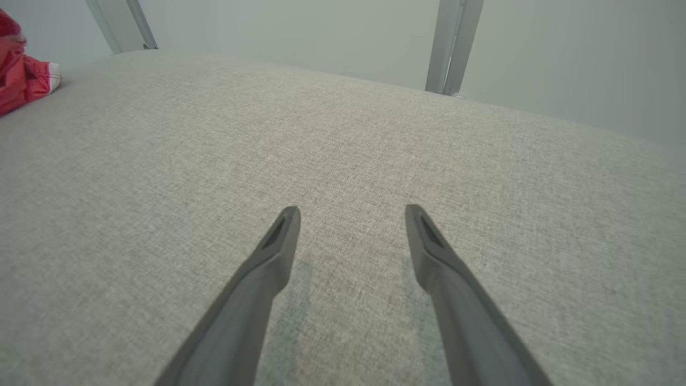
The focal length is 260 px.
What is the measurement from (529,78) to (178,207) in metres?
0.542

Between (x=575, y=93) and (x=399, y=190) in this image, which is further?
(x=575, y=93)

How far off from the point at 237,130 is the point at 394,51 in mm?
430

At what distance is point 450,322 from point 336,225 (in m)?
0.078

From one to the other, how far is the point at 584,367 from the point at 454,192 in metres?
0.092

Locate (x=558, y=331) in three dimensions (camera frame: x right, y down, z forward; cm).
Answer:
(8.3, 5.4, 9.9)

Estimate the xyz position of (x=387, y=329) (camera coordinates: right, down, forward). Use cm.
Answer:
(1.7, 5.3, 10.1)

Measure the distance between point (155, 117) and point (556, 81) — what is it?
1.843 ft

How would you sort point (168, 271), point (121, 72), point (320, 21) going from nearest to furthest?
1. point (168, 271)
2. point (121, 72)
3. point (320, 21)

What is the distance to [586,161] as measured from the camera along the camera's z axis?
0.562 feet

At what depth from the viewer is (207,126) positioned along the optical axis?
21.2 centimetres

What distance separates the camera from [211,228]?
13.8 centimetres

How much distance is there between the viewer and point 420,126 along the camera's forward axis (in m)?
0.204

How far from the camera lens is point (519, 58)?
432mm

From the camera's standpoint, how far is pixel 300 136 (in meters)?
0.195

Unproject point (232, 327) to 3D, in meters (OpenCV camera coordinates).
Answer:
(-0.026, 0.032, 0.062)

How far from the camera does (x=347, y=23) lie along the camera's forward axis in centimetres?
52.6

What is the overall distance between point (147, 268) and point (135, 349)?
0.036 metres

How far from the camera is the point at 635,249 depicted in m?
0.123

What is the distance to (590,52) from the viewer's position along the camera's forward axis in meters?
0.378

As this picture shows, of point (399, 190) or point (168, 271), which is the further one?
point (399, 190)

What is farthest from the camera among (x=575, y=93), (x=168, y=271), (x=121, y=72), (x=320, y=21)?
(x=320, y=21)

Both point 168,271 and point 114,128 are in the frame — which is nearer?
point 168,271
